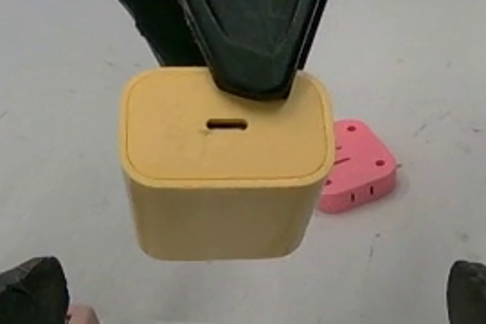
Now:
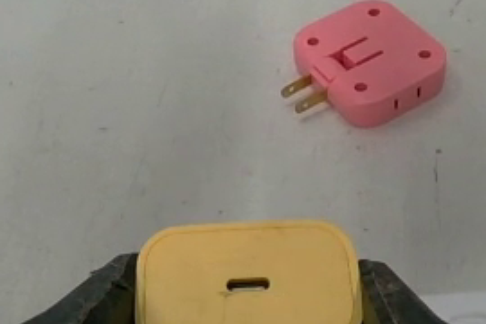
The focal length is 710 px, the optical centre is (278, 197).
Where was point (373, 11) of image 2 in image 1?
[351, 128]
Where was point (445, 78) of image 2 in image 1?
[397, 182]
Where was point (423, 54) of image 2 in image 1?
[379, 163]
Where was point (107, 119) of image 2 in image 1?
hidden
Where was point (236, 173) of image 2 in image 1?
hidden
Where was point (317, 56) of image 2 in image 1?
hidden
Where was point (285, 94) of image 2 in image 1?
hidden
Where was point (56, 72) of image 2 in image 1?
[115, 151]
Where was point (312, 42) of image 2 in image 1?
hidden
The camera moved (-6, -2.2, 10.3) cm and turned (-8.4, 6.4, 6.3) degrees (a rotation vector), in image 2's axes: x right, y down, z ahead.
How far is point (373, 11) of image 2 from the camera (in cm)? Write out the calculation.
Same point in image 1: (351, 128)
Lens distortion: small
Without the rotation = (351, 128) rotated by (8.4, -6.4, -6.3) degrees = (258, 18)
Disparity in x = 258 - 373 = -115 px
Pixels from centre = 258 - 278 = -20 px
Depth = (focal length × move right - pixels from centre × move ahead) / disparity = (710 × (-6) - (-20) × 10.3) / (-115) = (-4260 - (-206)) / (-115) = -4054 / (-115) = 35.3 cm
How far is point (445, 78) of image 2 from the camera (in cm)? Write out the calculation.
Same point in image 1: (397, 182)
Lens distortion: small
Without the rotation = (397, 182) rotated by (8.4, -6.4, -6.3) degrees = (310, 69)
Disparity in x = 310 - 445 = -135 px
Pixels from centre = 310 - 278 = 32 px
Depth = (focal length × move right - pixels from centre × move ahead) / disparity = (710 × (-6) - 32 × 10.3) / (-135) = (-4260 - 329.6) / (-135) = -4589.6 / (-135) = 34.0 cm
